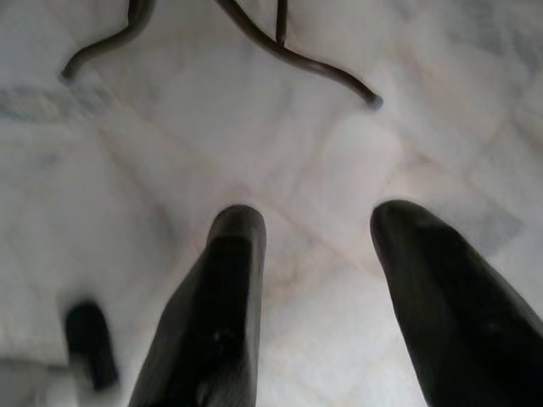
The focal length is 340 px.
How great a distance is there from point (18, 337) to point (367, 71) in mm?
841

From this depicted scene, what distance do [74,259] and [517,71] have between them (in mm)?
1014

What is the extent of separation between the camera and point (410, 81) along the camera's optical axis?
71.1 cm

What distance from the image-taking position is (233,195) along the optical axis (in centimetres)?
65.7

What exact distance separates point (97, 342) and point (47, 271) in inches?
6.46

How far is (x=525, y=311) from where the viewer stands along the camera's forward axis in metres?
0.062

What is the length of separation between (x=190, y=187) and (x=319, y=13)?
47.2 cm

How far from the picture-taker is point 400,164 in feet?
2.190

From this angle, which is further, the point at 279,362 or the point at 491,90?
the point at 491,90

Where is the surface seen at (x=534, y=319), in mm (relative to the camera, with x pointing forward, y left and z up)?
(61, -47, -21)

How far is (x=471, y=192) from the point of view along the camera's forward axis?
2.170 ft

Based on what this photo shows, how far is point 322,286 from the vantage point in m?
0.632

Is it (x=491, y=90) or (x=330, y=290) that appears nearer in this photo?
(x=330, y=290)

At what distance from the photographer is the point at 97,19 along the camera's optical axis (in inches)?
28.94

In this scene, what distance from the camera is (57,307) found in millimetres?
623

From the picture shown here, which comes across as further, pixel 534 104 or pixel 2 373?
pixel 534 104

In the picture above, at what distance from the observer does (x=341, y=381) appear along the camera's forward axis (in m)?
0.608

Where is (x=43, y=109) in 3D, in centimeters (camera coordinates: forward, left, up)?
(68.4, 46.2, 18.3)

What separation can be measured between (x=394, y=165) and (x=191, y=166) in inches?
15.65

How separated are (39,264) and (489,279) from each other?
75.0 centimetres

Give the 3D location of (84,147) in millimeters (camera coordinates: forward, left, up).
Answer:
(668, 370, 105)
